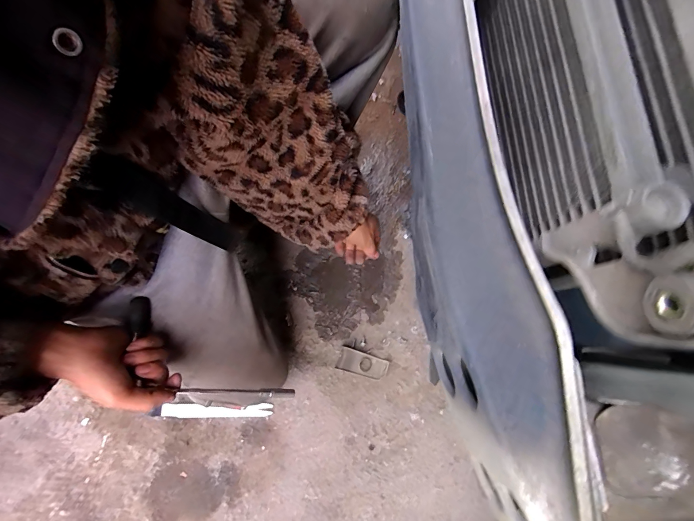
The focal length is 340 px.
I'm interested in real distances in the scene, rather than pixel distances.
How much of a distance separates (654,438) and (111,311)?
540 millimetres

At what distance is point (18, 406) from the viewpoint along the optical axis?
0.33 m

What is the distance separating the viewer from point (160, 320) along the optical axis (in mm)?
467

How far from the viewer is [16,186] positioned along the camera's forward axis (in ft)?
0.57

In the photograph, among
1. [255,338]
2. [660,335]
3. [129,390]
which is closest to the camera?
[660,335]

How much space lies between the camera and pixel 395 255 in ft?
2.51

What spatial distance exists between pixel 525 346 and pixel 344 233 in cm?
29.9

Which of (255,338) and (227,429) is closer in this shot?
(255,338)

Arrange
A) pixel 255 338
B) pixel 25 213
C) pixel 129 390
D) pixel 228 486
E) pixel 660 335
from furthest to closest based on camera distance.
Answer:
1. pixel 228 486
2. pixel 255 338
3. pixel 129 390
4. pixel 25 213
5. pixel 660 335

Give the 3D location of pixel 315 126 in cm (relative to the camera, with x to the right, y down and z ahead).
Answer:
(-3.2, -13.7, 35.2)

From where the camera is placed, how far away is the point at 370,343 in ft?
2.38

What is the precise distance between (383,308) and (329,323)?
0.388 feet

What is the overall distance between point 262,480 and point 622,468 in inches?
25.19

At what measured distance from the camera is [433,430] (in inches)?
26.46

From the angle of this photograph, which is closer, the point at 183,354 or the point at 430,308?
the point at 430,308

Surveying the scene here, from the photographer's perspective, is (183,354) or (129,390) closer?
(129,390)

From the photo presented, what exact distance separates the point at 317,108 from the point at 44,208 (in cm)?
23.7

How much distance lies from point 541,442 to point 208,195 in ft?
1.36

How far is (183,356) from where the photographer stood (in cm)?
48.9

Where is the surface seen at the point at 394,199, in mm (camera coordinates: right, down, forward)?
(109, -140, 790)

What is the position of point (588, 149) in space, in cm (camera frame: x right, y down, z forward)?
(12.3, -5.7, 17.5)

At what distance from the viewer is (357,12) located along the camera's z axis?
366mm

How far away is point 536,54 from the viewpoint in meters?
0.22
